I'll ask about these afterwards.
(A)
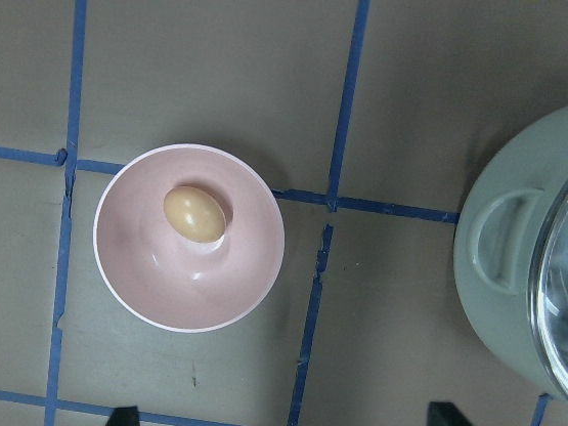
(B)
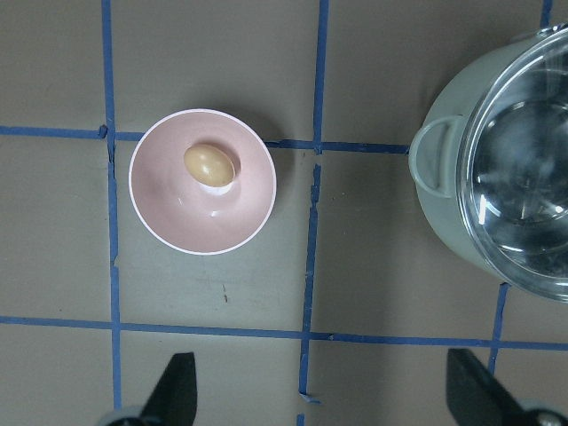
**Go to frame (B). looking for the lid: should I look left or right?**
right

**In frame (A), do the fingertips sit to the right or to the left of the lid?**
left

